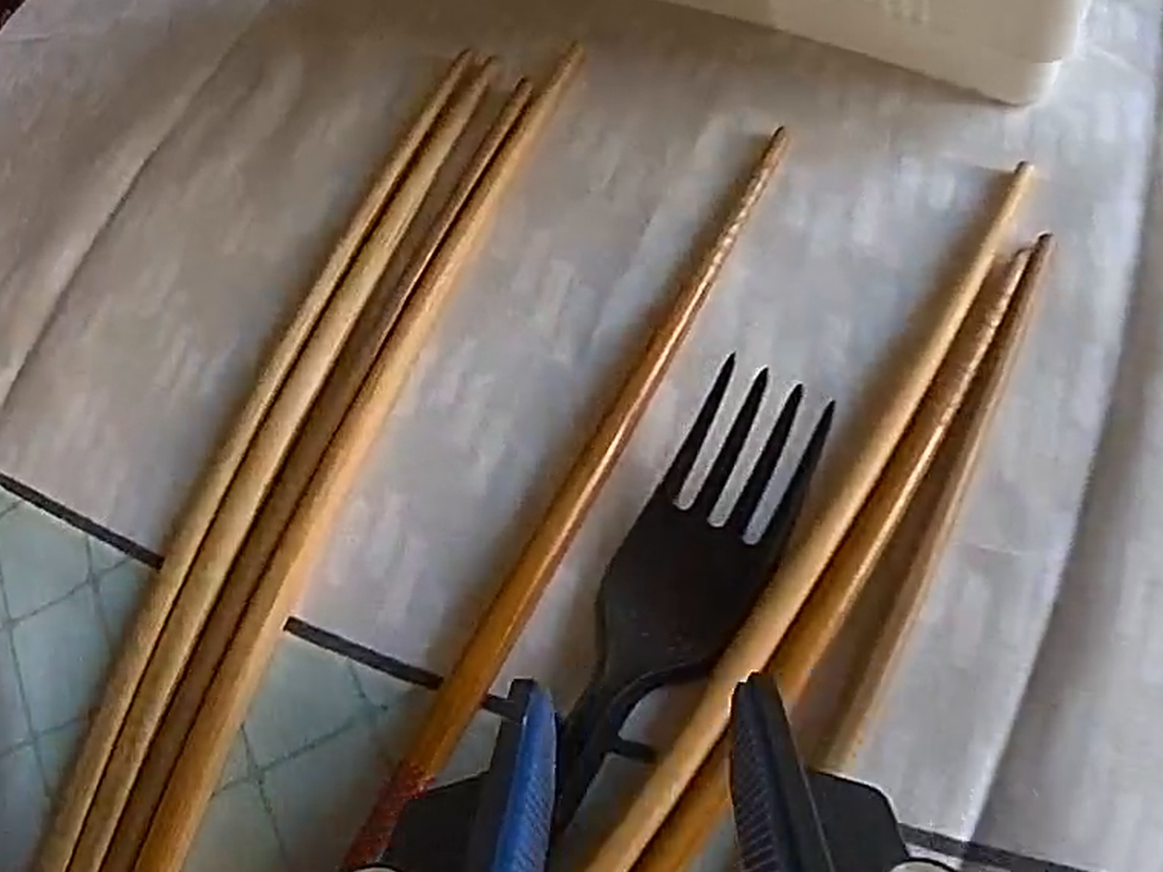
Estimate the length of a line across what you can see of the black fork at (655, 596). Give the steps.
True size ≈ 2.5 cm
Opposite edges: (605, 568), (730, 640)
Size in pixels = √((730 - 605)² + (640 - 568)²) = 144 px
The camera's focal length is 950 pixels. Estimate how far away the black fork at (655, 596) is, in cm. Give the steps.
Depth = focal length × true size / size in pixels = 950 × 2.5 / 144 = 16.5 cm
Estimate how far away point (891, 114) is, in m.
0.188
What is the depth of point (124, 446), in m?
0.189
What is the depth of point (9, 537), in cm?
18.6
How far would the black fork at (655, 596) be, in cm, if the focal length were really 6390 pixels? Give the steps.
Depth = focal length × true size / size in pixels = 6390 × 2.5 / 144 = 110.9 cm
